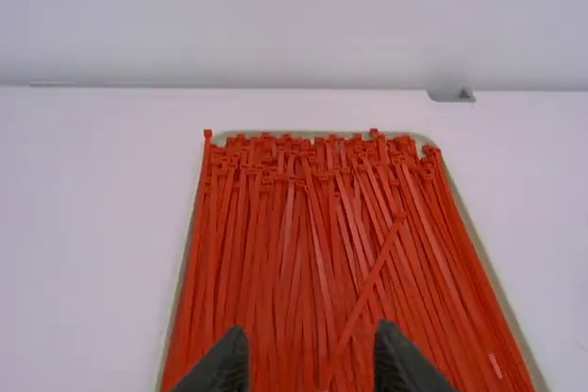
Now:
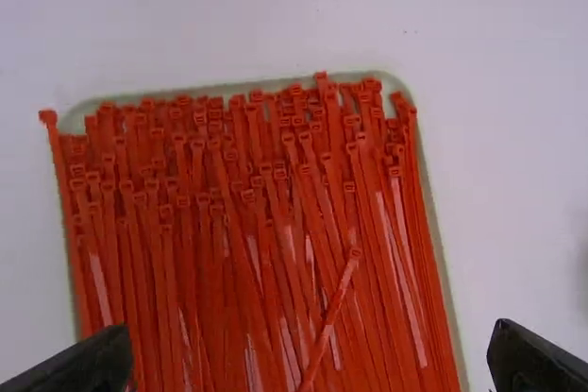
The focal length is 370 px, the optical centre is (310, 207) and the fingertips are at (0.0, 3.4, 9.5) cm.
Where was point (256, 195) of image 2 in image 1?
[329, 179]
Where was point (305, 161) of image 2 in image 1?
[363, 164]
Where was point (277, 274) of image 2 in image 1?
[340, 223]
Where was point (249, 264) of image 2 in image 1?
[320, 214]
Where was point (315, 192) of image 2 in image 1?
[370, 180]
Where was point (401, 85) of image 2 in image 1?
[429, 140]
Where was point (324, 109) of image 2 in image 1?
[375, 143]
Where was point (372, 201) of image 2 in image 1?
[412, 191]
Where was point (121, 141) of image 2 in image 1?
[245, 149]
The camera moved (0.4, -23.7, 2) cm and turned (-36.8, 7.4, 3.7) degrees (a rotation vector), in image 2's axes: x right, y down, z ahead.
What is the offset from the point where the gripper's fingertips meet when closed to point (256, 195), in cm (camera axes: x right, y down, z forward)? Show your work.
In image 1: (329, 179)
Lens distortion: small
Without the rotation = (329, 179) rotated by (36.8, -7.4, -3.7) degrees = (265, -117)
Disparity in y = -117 - 195 = -312 px
Pixels from centre = -117 - 207 = -324 px
Depth = (focal length * move down - pixels from centre * move ahead) / disparity = (370 * (-23.7) - (-324) * 2) / (-312) = (-8769 - (-648)) / (-312) = -8121 / (-312) = 26.0 cm
Right of the camera = (x - centre x) * depth / focal length = (256 - 310) * 26.0 / 370 = -3.8 cm
Down from the camera = (y - centre y) * depth / focal length = (195 - 207) * 26.0 / 370 = -0.8 cm
Offset = (right, down, depth) - fingertips = (-3.8, -0.8, 26.0) - (0.0, 3.4, 9.5) = (-3.8, -4.2, 16.5) cm
Between the fingers? no
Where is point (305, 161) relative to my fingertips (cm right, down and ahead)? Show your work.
In image 1: (363, 164)
Lens distortion: small
Without the rotation = (363, 164) rotated by (36.8, -7.4, -3.7) degrees = (310, -144)
Disparity in y = -144 - 161 = -305 px
Pixels from centre = -144 - 207 = -351 px
Depth = (focal length * move down - pixels from centre * move ahead) / disparity = (370 * (-23.7) - (-351) * 2) / (-305) = (-8769 - (-702)) / (-305) = -8067 / (-305) = 26.4 cm
Right of the camera = (x - centre x) * depth / focal length = (305 - 310) * 26.4 / 370 = -0.4 cm
Down from the camera = (y - centre y) * depth / focal length = (161 - 207) * 26.4 / 370 = -3.3 cm
Offset = (right, down, depth) - fingertips = (-0.4, -3.3, 26.4) - (0.0, 3.4, 9.5) = (-0.4, -6.7, 16.9) cm
Between the fingers? no
